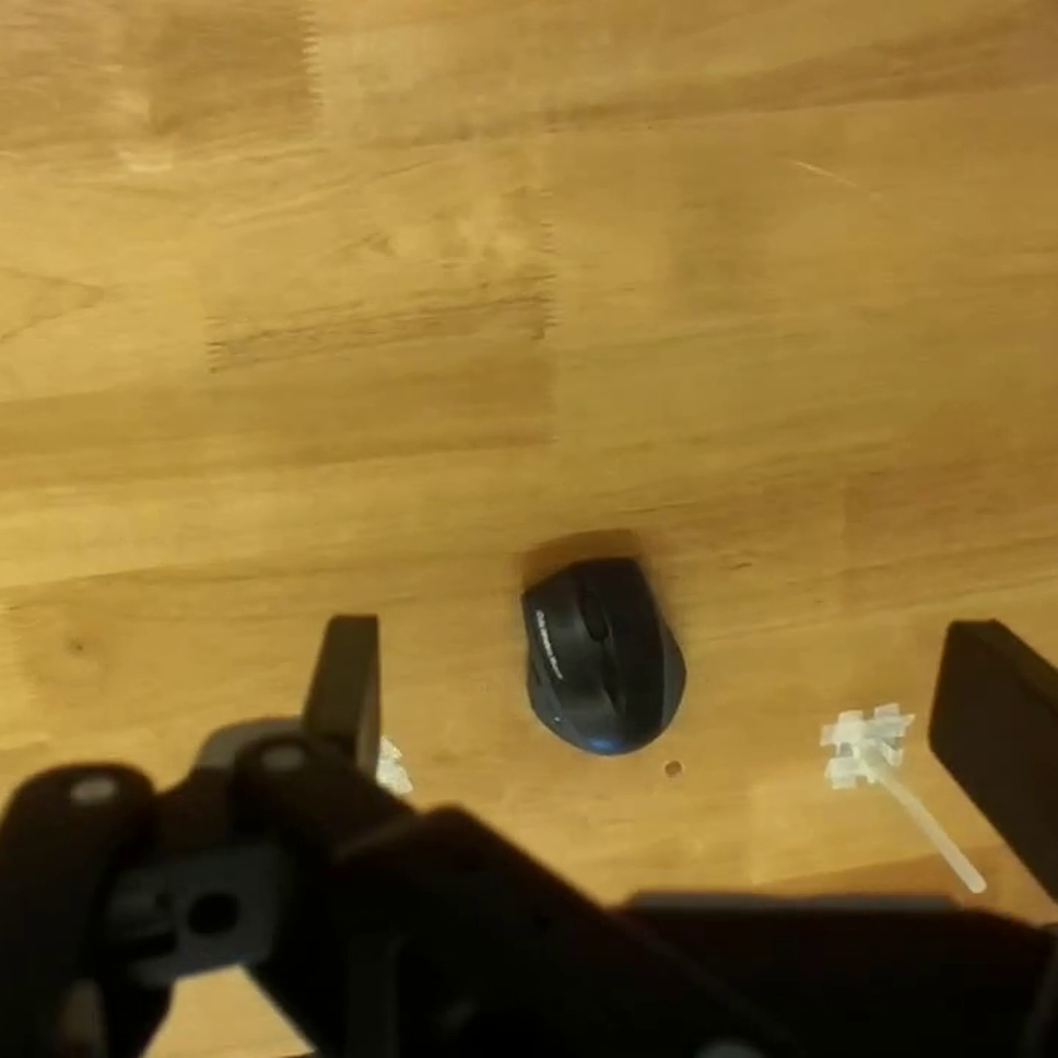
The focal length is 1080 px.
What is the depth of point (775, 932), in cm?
9.3
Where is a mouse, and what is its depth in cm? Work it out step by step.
Position in the image: (606, 678)
Endpoints: (528, 662), (679, 652)
Span in pixels = √((679 - 528)² + (662 - 652)²) = 151 px
Physical span ≈ 7.1 cm
Distance from the camera = focal length × physical span / span in pixels = 1080 × 7.1 / 151 = 50.8 cm
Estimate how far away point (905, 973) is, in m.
0.09
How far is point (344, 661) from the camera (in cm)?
14.2
